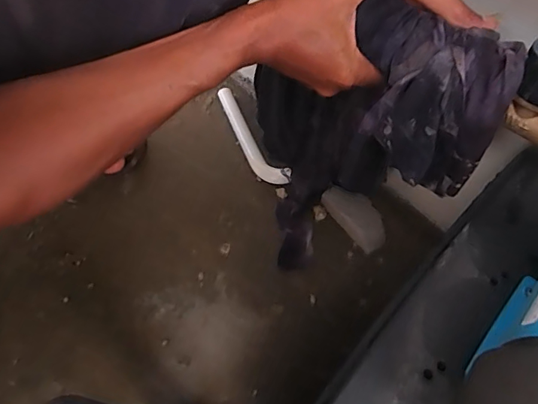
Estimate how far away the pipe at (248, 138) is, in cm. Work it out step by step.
Endpoints: (217, 91), (286, 184)
Real size ≈ 16.2 cm
Size in pixels = √((286 − 217)² + (184 − 91)²) = 116 px
Focal length ≈ 460 px
Distance = focal length × real size ÷ size in pixels = 460 × 16.2 ÷ 116 = 64.2 cm
